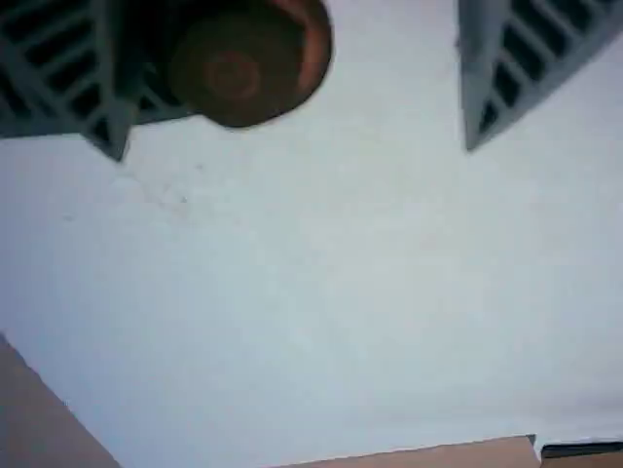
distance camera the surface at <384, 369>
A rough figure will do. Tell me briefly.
10 inches or so.

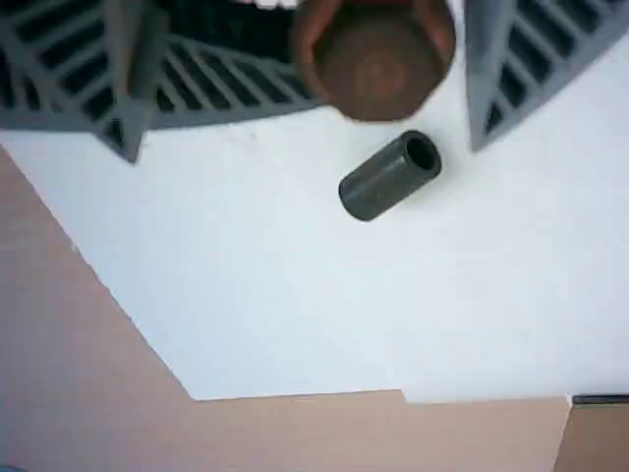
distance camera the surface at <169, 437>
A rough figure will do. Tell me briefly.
10 inches or so.

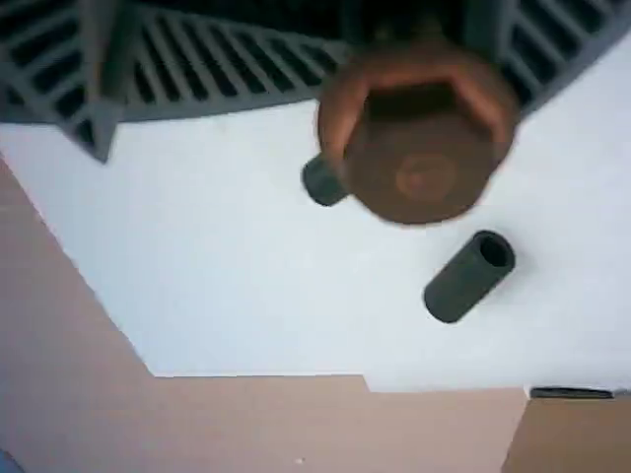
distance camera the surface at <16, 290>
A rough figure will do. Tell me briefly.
10 inches or so.

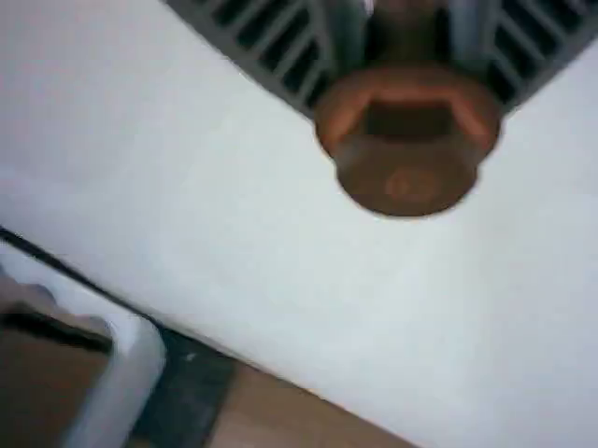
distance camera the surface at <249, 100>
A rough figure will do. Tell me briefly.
8 inches or so.

